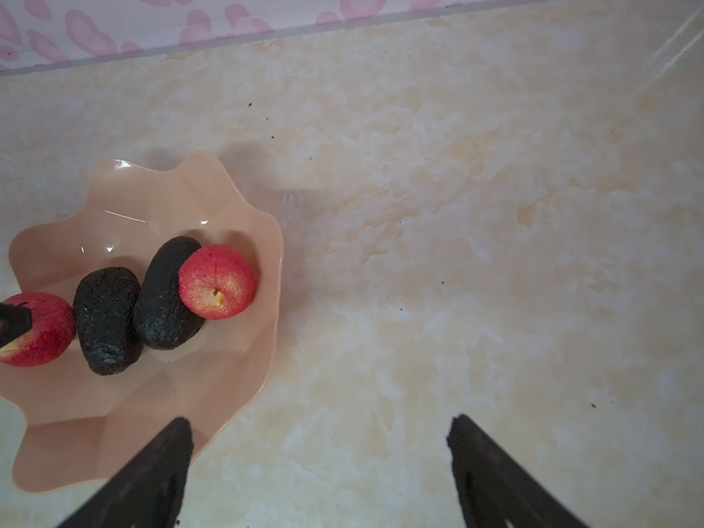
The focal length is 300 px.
Query: Moving left or right — which one takes the gripper toward the bowl at x=93, y=416?
Result: left
Query: Which way do we move the avocado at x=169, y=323 to line it up with the gripper, right or left in the photo?
Result: right
Query: is the red apple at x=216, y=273 farther than 20 cm from the gripper fingertips, measured straight-line?
Result: nope
